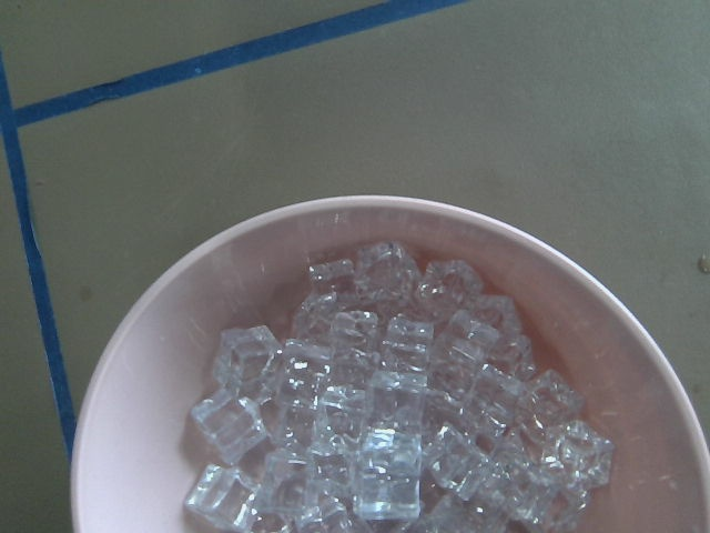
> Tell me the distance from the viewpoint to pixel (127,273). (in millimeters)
I'd say 275 millimeters.
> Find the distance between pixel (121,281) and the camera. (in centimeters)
27.6 centimeters from the camera.
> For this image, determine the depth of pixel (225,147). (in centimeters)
Close to 26.5 centimeters.
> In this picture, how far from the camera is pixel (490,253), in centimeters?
Depth: 18.7 centimeters.
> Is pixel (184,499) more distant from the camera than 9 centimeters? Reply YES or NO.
YES.
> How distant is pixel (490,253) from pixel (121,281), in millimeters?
That's roughly 197 millimeters.
